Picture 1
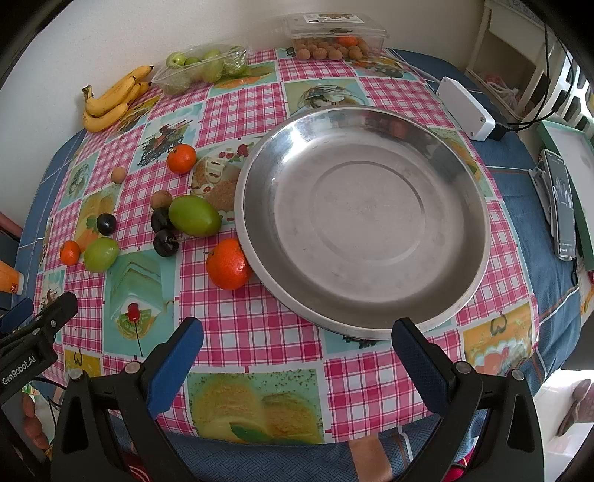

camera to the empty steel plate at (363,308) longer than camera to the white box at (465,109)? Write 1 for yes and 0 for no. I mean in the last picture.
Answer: 0
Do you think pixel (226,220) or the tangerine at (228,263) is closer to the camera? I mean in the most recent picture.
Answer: tangerine at (228,263)
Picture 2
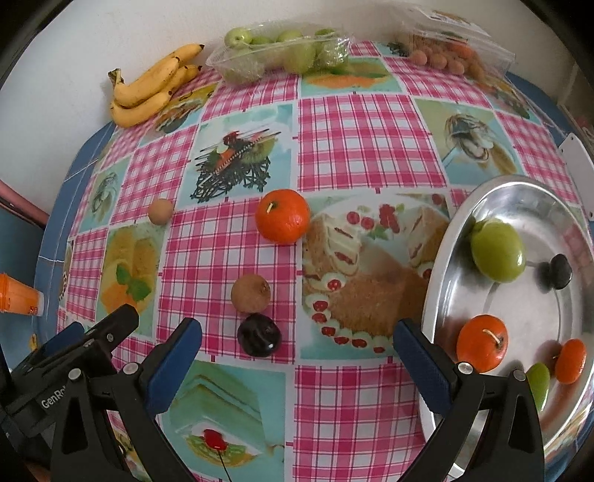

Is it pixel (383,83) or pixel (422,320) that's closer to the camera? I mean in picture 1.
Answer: pixel (422,320)
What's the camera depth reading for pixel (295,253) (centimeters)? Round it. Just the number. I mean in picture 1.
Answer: 20
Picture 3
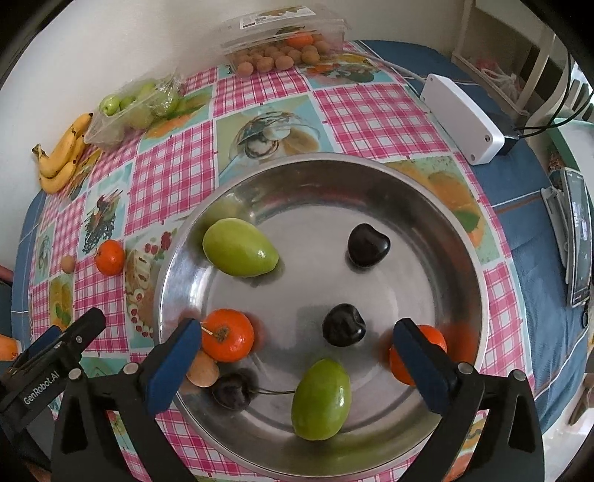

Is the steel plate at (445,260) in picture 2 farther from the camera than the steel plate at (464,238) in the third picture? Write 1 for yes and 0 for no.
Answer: 0
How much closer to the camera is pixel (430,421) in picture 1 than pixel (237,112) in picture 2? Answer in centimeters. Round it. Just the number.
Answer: 9
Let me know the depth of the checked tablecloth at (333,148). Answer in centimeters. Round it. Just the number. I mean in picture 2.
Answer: 18
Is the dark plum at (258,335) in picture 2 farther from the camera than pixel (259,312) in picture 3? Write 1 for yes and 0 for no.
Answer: 0
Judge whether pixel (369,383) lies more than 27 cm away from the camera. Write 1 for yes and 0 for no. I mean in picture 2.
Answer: 0
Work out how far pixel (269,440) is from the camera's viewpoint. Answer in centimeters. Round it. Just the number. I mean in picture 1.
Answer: 14
